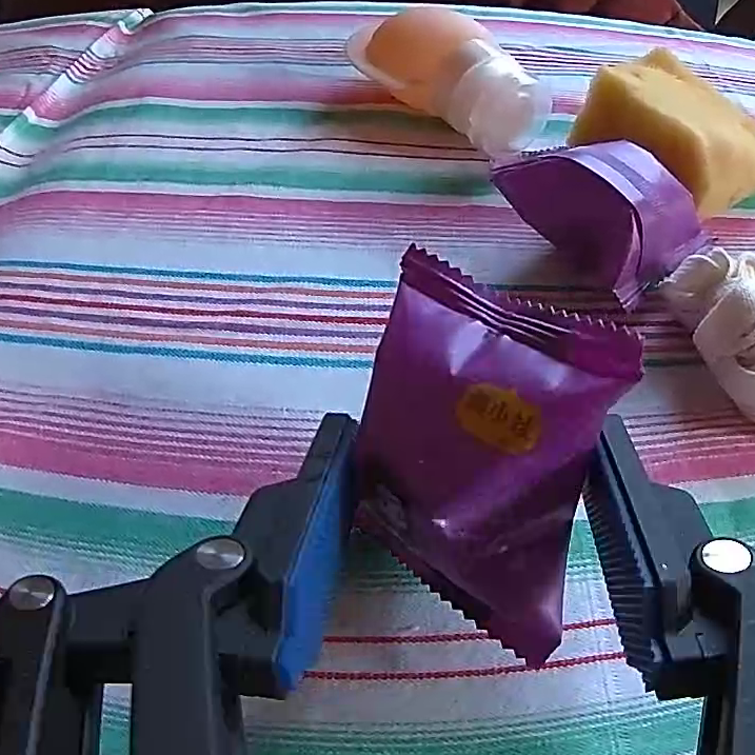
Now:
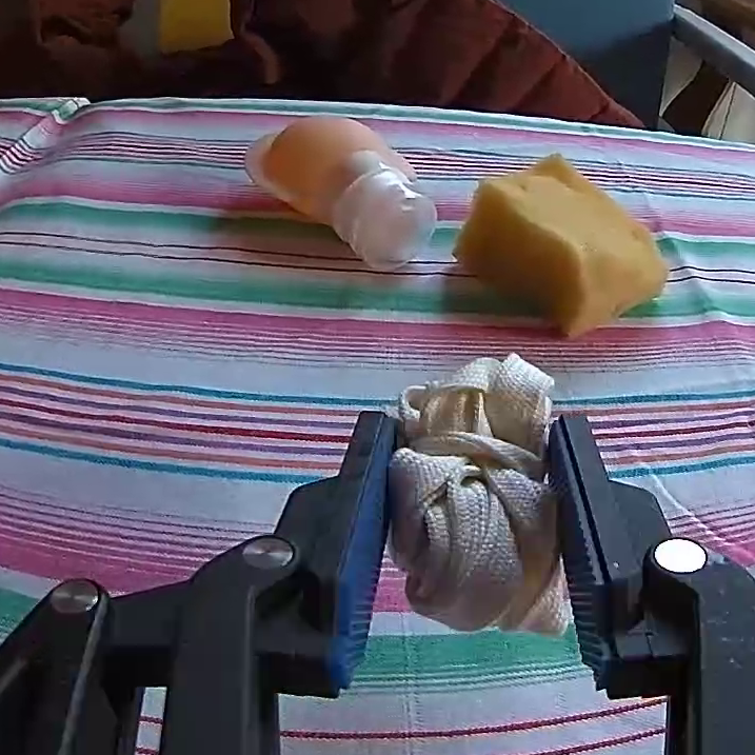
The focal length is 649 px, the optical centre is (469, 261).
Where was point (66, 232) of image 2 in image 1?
[155, 131]
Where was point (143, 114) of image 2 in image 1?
[218, 19]
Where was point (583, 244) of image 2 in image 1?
[704, 132]
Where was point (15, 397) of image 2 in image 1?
[120, 300]
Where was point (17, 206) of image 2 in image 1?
[96, 111]
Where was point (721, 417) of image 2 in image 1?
out of view
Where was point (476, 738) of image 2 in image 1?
hidden
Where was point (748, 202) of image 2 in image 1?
out of view
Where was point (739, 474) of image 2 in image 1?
out of view
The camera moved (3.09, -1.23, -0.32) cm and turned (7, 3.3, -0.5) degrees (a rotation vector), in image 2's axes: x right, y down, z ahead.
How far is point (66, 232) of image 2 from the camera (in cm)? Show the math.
Same point in image 1: (155, 131)
Lens distortion: too large to triangulate
Depth by eye ≈ 23.7 cm
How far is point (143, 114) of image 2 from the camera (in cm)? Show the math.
Same point in image 1: (218, 19)
Lens distortion: too large to triangulate
Depth by eye ≈ 34.3 cm
